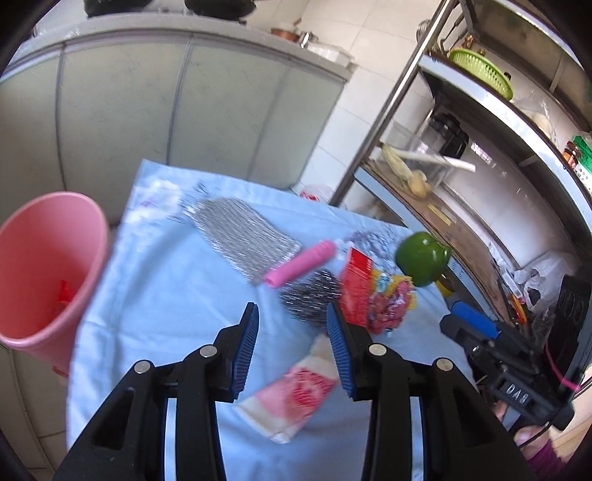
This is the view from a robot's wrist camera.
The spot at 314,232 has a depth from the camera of 0.34 metres.
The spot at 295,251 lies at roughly 0.28 metres from the camera.
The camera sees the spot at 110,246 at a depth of 0.19 metres.
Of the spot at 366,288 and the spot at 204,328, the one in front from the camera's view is the spot at 204,328.
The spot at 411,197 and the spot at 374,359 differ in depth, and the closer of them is the spot at 374,359.
